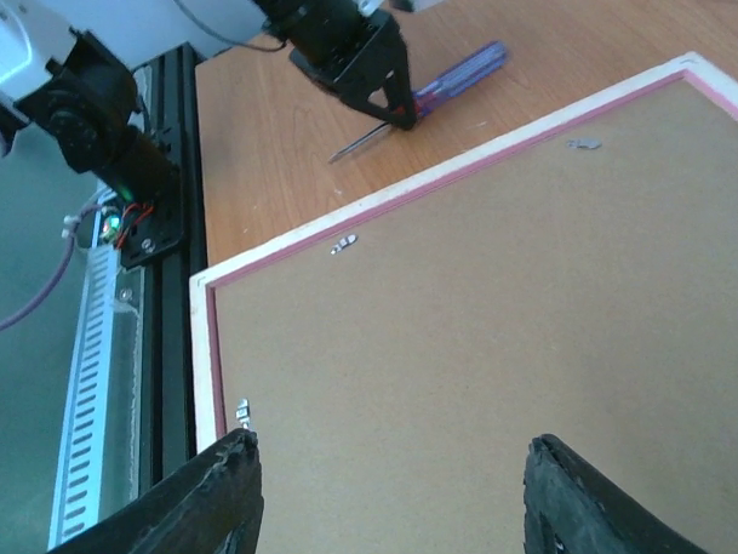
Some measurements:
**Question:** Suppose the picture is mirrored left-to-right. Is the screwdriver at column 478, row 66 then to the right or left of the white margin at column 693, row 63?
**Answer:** right

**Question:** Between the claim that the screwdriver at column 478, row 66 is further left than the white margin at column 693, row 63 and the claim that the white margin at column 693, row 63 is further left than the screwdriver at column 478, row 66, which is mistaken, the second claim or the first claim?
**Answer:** the second claim

